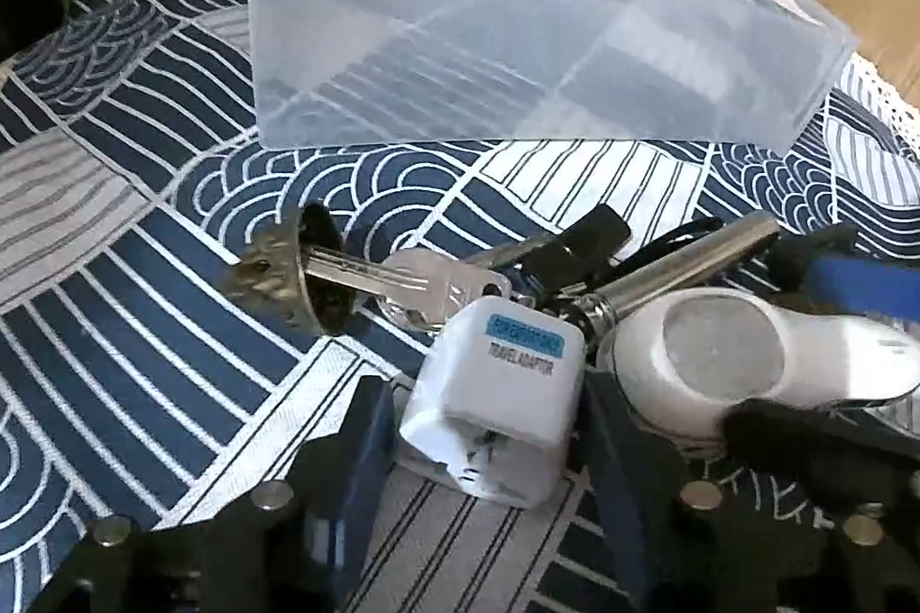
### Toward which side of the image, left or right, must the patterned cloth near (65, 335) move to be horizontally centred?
right

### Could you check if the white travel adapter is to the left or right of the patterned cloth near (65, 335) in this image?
right

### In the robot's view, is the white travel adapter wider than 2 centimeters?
yes

